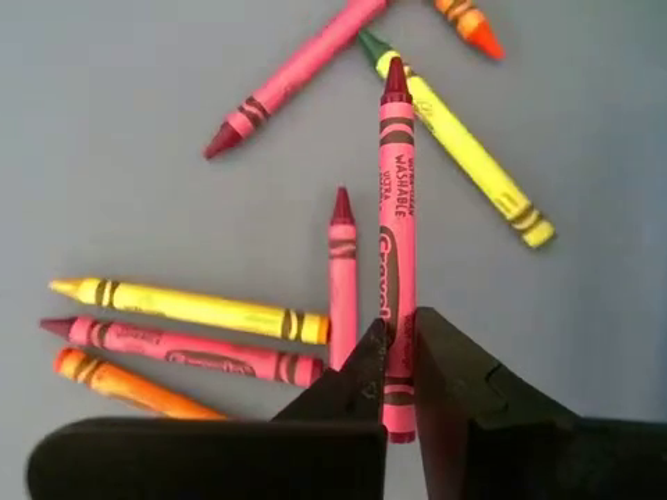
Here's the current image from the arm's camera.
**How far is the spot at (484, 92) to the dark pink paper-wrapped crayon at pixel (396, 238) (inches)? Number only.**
3

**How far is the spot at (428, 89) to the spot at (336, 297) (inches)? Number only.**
3

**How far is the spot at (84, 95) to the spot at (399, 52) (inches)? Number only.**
4

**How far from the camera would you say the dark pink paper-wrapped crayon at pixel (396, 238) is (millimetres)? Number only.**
103

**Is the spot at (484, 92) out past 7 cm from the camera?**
Yes

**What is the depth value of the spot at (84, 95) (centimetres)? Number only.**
16

